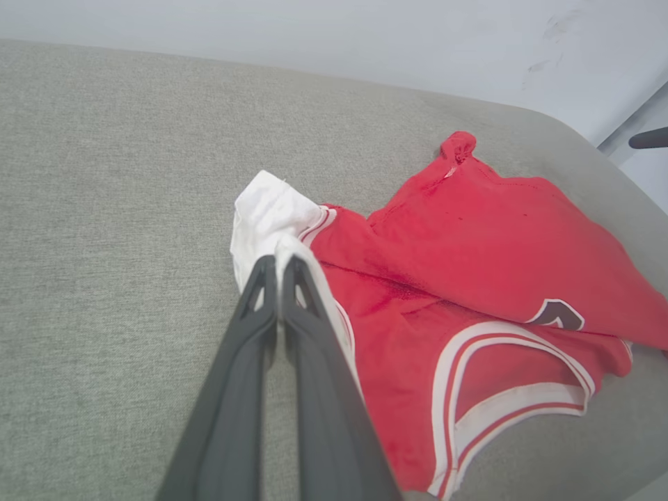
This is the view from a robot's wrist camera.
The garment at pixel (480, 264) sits 11 in from the camera.
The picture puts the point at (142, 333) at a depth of 7 in.
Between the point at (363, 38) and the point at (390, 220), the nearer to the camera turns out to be the point at (390, 220).
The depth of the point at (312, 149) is 12 in.
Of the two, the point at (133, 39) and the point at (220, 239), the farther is the point at (133, 39).
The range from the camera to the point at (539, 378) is 10 in.
